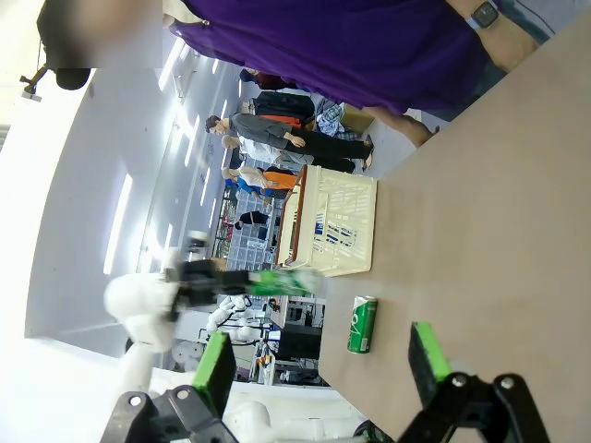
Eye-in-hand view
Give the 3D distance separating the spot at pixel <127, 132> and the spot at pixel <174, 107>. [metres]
1.36

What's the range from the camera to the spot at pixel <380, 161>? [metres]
2.99

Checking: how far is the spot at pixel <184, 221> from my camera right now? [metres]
5.56

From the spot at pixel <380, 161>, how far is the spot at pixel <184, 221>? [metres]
3.79

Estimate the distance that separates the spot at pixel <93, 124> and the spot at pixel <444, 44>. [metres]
2.92

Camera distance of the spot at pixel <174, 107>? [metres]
4.34

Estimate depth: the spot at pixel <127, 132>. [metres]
3.18

